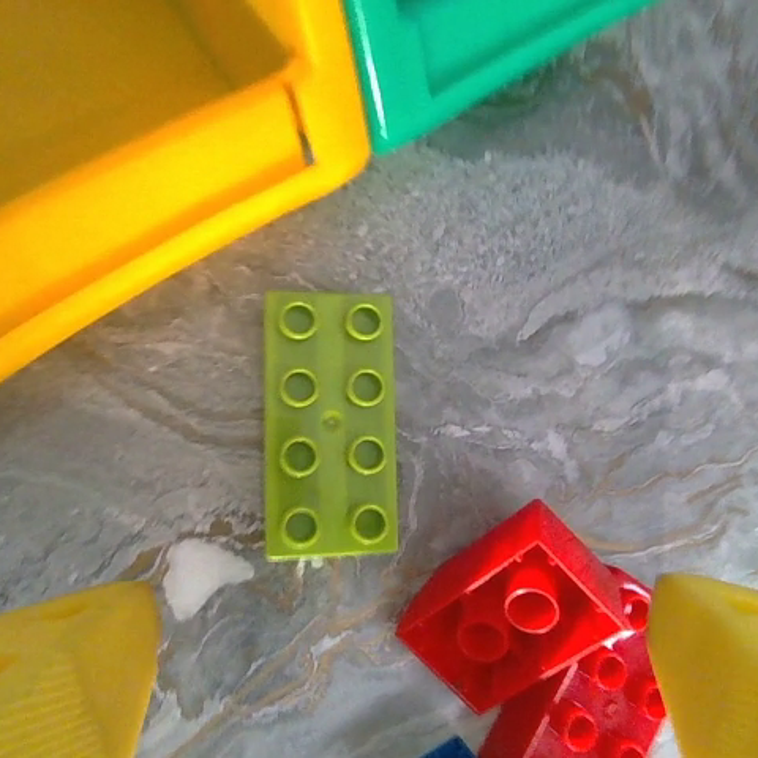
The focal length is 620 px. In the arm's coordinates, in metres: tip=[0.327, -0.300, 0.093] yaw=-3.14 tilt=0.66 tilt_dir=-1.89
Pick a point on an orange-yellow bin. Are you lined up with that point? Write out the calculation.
Orange-yellow bin: at (116, 206)
Spot straight below the gripper: (332, 559)
Gap right in the picture ≈ -0.051 m
Gap up in the picture ≈ 0.073 m
Picture right, in the arm's axes = (cos(yaw), sin(yaw)) = (cos(-3.14), sin(-3.14)) = (-1.000, -0.002)
Picture up, in the arm's axes = (-sin(yaw), cos(yaw)) = (0.002, -1.000)
Move = gap right × picture right + gap up × picture up = -0.051 × (-1.000, -0.002) + 0.073 × (0.002, -1.000) = (0.051, -0.073) m
Goal = tip + move = (0.327, -0.300) + (0.051, -0.073) = (0.378, -0.373) m
Length of the move = √(0.051² + (-0.073)²) = 0.089 m
Lined up (within 0.02 m)? 0.089 ≥ 0.02, so no
